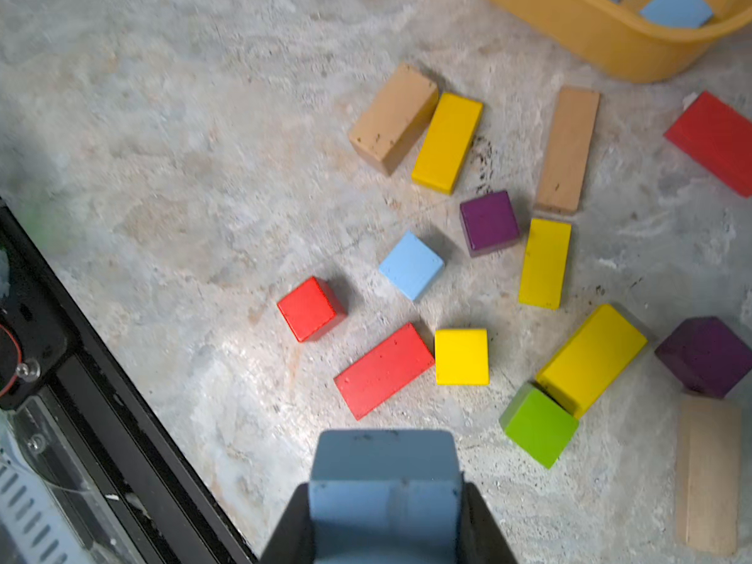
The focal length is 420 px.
If I want to set a napkin beside the brick at pixel (396, 362) on the side facing the close yellow block at pixel (606, 344), which side of the brick at pixel (396, 362) is that in the image, right or left?
right

Suppose the brick at pixel (396, 362) was accidentally set down in the close yellow block at pixel (606, 344)'s spot. To return it, should it go right or left in this view?
left

